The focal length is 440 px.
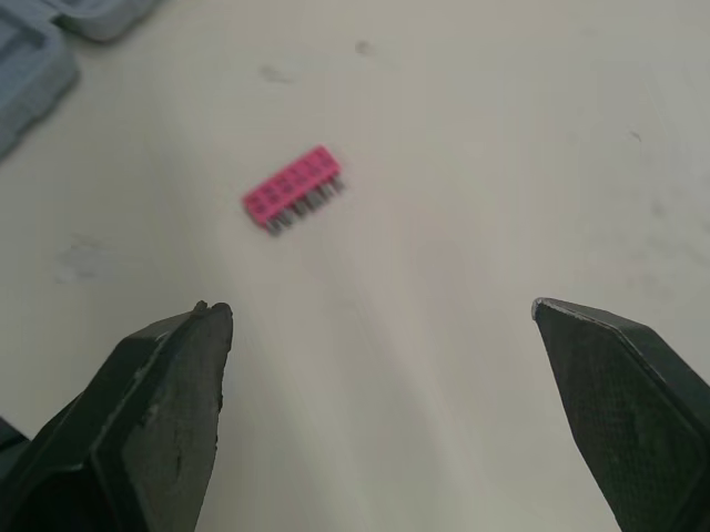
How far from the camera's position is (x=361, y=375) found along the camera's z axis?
17.3 centimetres

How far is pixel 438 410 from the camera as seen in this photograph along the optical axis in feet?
0.54

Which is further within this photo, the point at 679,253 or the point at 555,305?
the point at 679,253

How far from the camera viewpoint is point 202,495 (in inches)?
2.96

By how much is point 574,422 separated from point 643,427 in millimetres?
21

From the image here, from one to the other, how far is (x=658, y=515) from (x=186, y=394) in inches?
2.86

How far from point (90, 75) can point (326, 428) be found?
0.20 meters

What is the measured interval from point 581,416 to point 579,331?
0.052 ft

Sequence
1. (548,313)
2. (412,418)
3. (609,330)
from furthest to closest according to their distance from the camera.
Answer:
(412,418) > (548,313) > (609,330)

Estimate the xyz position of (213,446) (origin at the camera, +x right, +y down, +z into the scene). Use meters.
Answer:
(-0.028, 0.035, 0.083)

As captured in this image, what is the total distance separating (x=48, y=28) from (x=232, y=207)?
0.414 feet

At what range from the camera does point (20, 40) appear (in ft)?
0.70

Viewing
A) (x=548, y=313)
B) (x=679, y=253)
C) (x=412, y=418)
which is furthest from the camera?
(x=679, y=253)

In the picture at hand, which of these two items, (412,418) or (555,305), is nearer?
(555,305)

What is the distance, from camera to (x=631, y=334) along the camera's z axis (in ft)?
0.23

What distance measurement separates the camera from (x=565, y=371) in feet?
0.28

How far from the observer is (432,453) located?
0.16m

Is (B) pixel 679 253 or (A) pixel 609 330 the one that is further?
(B) pixel 679 253

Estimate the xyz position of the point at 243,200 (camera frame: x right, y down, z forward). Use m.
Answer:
(-0.049, -0.029, 0.191)

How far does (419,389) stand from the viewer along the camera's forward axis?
6.65 inches

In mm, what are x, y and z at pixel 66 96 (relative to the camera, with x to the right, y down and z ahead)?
(-143, -84, 212)

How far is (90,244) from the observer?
0.19 m

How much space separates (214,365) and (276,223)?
0.368ft
